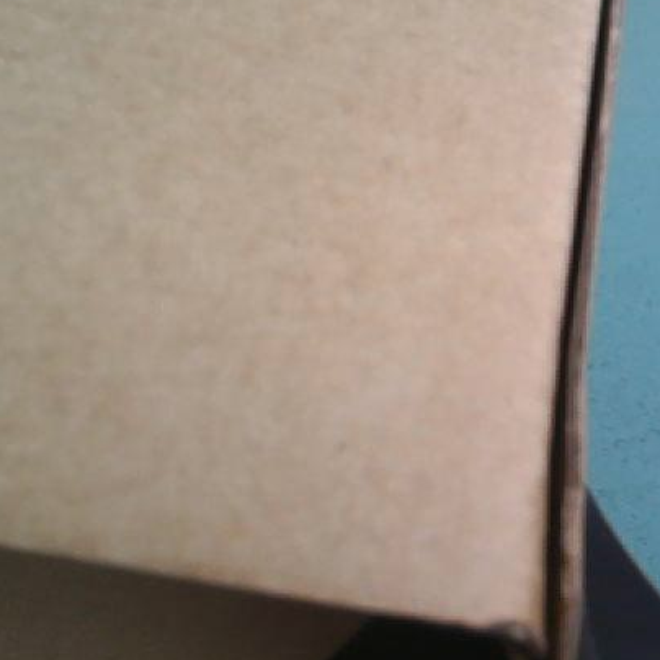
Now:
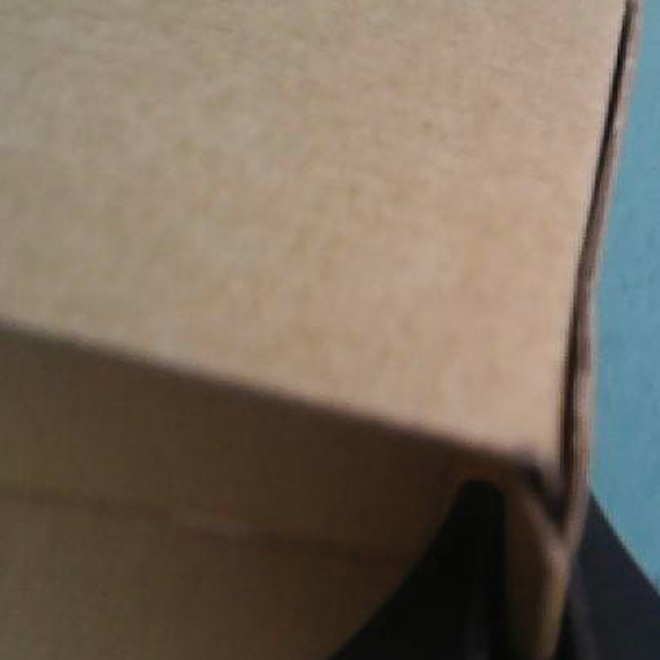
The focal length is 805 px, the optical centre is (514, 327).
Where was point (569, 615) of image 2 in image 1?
on the gripper
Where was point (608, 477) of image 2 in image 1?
hidden
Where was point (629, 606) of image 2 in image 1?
on the gripper
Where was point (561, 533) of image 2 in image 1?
on the gripper
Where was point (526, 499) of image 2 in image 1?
on the gripper
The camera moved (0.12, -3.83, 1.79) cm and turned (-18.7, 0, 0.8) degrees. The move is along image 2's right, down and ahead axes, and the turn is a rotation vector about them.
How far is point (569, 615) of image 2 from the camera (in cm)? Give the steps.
In image 1: it moves with the camera, so can't triangulate
Depth by eye: about 8.3 cm
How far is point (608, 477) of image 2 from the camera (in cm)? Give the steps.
In image 1: hidden, so can't triangulate
Depth by eye: about 25.4 cm
